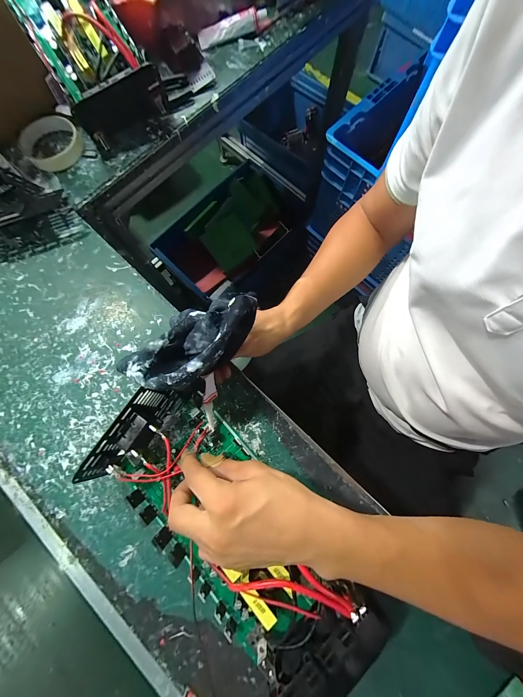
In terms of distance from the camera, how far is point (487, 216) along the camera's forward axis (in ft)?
0.615

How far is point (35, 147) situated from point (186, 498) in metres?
0.561

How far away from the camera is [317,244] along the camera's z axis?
855 mm

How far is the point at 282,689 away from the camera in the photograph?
0.208 meters

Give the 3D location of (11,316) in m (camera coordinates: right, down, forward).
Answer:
(-0.335, -0.042, 0.331)

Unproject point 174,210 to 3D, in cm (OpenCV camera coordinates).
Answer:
(-43.3, -68.5, 122.9)

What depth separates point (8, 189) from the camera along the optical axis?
0.338 metres

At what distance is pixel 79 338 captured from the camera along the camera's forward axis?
326 mm

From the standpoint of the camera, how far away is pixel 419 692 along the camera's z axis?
25.4 centimetres

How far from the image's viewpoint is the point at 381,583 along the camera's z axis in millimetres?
195

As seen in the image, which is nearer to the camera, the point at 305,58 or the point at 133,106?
the point at 133,106

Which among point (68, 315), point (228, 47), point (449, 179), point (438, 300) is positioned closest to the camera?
point (449, 179)

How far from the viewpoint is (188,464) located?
0.237 meters

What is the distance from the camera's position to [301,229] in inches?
37.06

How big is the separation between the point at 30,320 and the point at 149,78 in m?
0.369

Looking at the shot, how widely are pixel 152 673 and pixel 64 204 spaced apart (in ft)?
1.925

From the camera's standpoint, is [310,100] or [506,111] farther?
[310,100]

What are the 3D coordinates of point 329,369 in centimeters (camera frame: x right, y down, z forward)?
(13.1, 4.0, 47.1)

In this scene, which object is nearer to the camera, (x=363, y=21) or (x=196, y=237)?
(x=363, y=21)

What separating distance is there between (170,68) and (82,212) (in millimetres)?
284

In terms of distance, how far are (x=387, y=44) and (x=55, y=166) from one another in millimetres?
1885

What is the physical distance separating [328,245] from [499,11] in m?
0.220

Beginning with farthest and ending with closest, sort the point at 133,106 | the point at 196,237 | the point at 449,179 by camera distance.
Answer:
the point at 196,237
the point at 133,106
the point at 449,179
